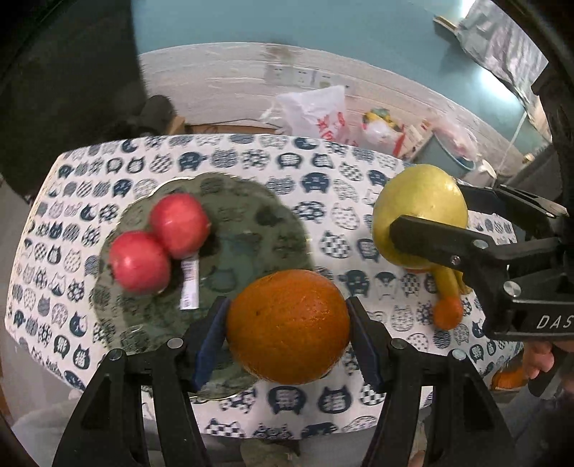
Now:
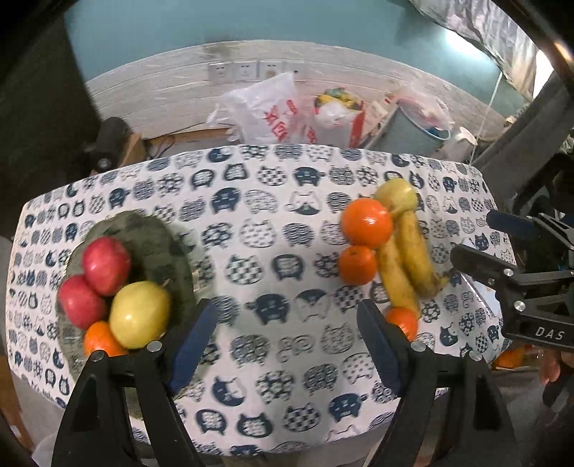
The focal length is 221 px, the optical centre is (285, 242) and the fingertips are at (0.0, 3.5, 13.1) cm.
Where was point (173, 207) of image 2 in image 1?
[257, 180]
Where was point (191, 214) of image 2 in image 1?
[278, 190]
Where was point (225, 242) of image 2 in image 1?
[318, 218]
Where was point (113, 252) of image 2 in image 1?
[197, 210]
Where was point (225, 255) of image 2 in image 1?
[319, 229]
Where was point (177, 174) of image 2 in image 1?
[263, 151]
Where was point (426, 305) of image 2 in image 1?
[462, 301]
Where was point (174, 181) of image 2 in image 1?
[260, 157]
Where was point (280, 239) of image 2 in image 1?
[362, 225]
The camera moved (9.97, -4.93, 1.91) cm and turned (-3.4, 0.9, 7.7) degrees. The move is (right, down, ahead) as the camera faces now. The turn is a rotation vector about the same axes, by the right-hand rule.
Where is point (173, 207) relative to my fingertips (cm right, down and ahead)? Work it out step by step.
Same point in image 1: (257, 180)
Lens distortion: too large to triangulate
Estimated depth ~ 27.6 cm
Right of the camera ~ -15.7 cm
Down from the camera ~ -4.9 cm
From the fingertips = (right, down, depth) - fingertips = (-15.7, -4.9, 27.6) - (0.0, 3.5, 13.1) = (-15.7, -8.4, 14.5) cm
Between the fingers? no
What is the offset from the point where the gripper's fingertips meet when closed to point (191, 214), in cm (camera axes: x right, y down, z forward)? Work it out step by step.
Same point in image 1: (278, 190)
Lens distortion: too large to triangulate
Estimated depth ~ 27.0 cm
Right of the camera ~ -12.4 cm
Down from the camera ~ -3.6 cm
From the fingertips = (right, down, depth) - fingertips = (-12.4, -3.6, 27.0) - (0.0, 3.5, 13.1) = (-12.4, -7.1, 13.9) cm
Between the fingers? no
